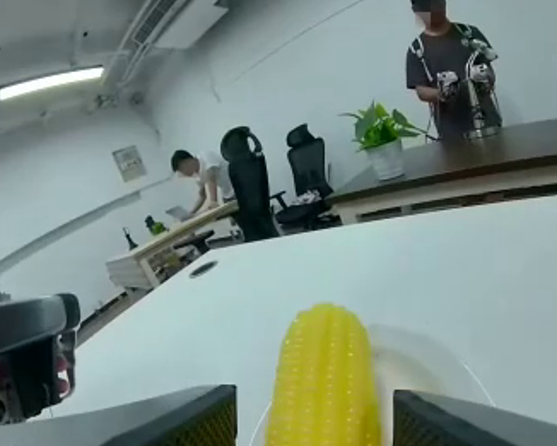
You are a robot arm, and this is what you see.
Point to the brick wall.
not in frame
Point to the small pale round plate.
(x=453, y=369)
